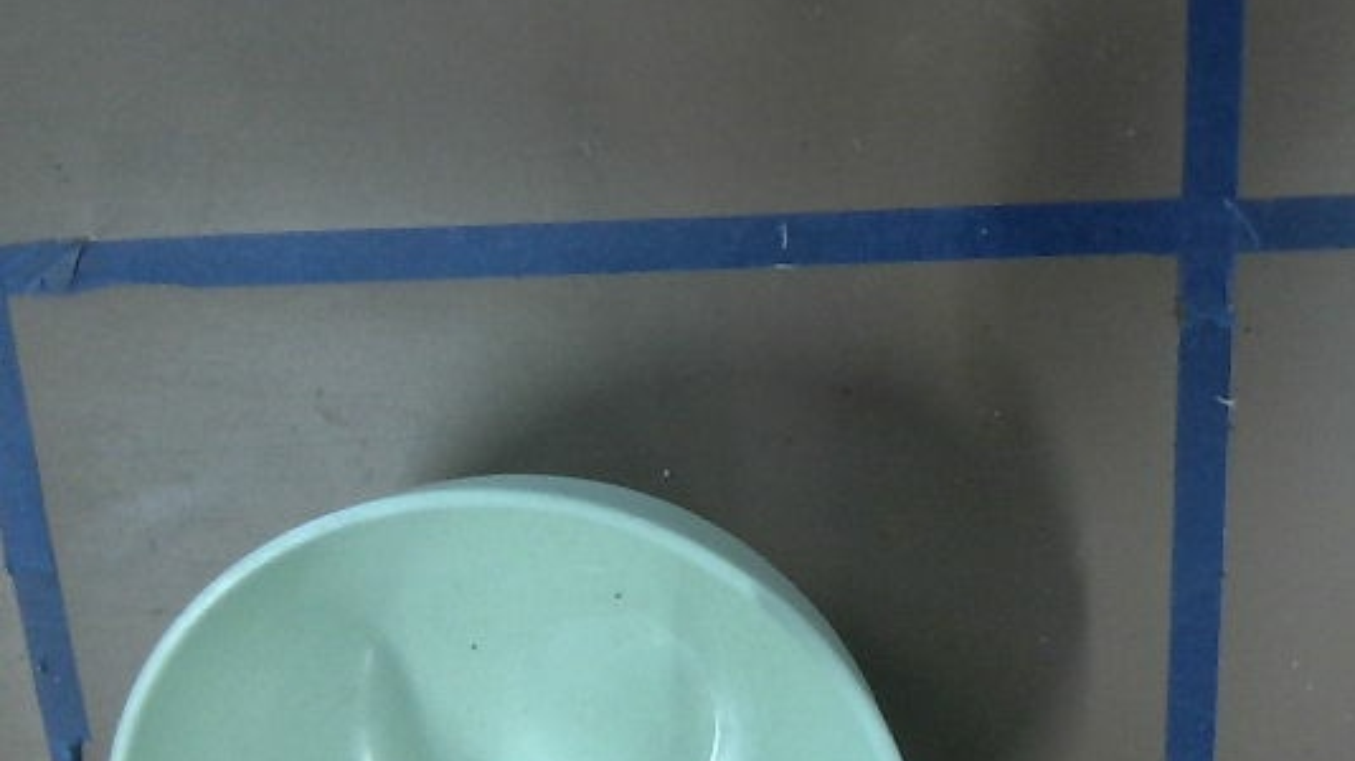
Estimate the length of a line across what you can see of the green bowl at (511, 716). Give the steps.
Real span ≈ 12.5 cm
Edges: (115, 735), (891, 735)
Apparent span = 891 - 115 = 776 px
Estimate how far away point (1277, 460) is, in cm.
22.6
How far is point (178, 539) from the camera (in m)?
0.24
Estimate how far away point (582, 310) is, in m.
0.23
